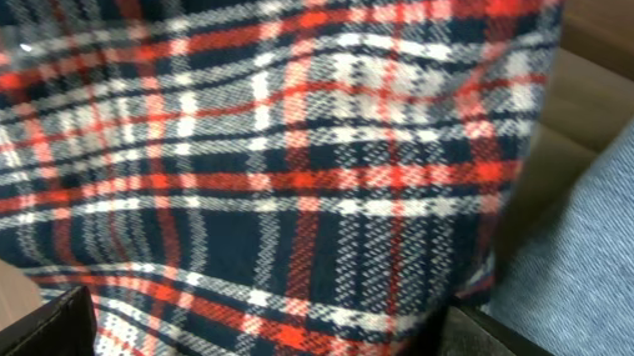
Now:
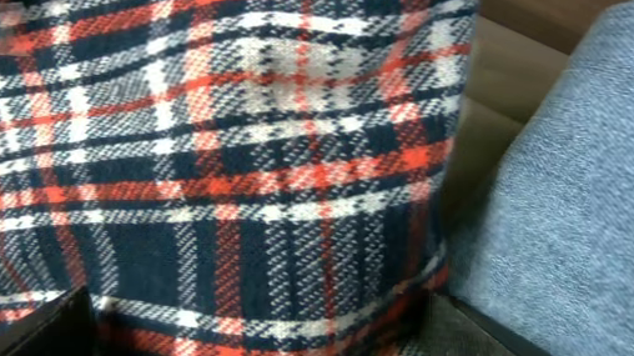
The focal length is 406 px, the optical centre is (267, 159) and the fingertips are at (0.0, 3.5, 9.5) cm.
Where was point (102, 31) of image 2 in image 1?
[216, 46]
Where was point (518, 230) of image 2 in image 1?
[590, 250]
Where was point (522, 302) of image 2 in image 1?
[587, 316]
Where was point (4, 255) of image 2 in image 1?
[112, 230]
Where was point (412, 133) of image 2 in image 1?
[486, 148]
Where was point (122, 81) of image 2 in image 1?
[229, 88]
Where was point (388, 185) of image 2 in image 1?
[460, 193]
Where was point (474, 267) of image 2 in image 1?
[541, 282]
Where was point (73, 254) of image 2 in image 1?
[170, 233]
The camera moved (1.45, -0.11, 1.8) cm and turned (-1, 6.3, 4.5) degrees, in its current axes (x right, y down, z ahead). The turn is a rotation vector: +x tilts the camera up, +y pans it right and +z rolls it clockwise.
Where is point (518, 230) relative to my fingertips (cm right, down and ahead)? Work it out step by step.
Same point in image 1: (590, 250)
Lens distortion: small
Corrected for the turn = (590, 250) rotated by (1, -6.3, -4.5) degrees = (527, 214)
Parallax in y = 214 − 230 = -16 px
Pixels from centre = 214 − 159 = 55 px
Depth = (focal length × move down − pixels from centre × move ahead) / parallax = (406 × (-0.11) − 55 × 1.8) / (-16) = (-44.66 − 99) / (-16) = -143.66 / (-16) = 9.0 cm
Right of the camera = (x − centre x) × depth / focal length = (518 − 267) × 9.0 / 406 = 5.6 cm
Down from the camera = (y − centre y) × depth / focal length = (230 − 159) × 9.0 / 406 = 1.6 cm
From the fingertips = (right, down, depth) − fingertips = (5.6, 1.6, 9.0) − (0.0, 3.5, 9.5) = (5.6, -1.9, -0.5) cm
Between the fingers? no
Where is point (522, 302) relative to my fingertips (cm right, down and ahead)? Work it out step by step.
Same point in image 1: (587, 316)
Lens distortion: small
Corrected for the turn = (587, 316) rotated by (1, -6.3, -4.5) degrees = (528, 275)
Parallax in y = 275 − 302 = -27 px
Pixels from centre = 275 − 159 = 116 px
Depth = (focal length × move down − pixels from centre × move ahead) / parallax = (406 × (-0.11) − 116 × 1.8) / (-27) = (-44.66 − 208.8) / (-27) = -253.46 / (-27) = 9.4 cm
Right of the camera = (x − centre x) × depth / focal length = (522 − 267) × 9.4 / 406 = 5.9 cm
Down from the camera = (y − centre y) × depth / focal length = (302 − 159) × 9.4 / 406 = 3.3 cm
From the fingertips = (right, down, depth) − fingertips = (5.9, 3.3, 9.4) − (0.0, 3.5, 9.5) = (5.9, -0.2, -0.1) cm
Between the fingers? no
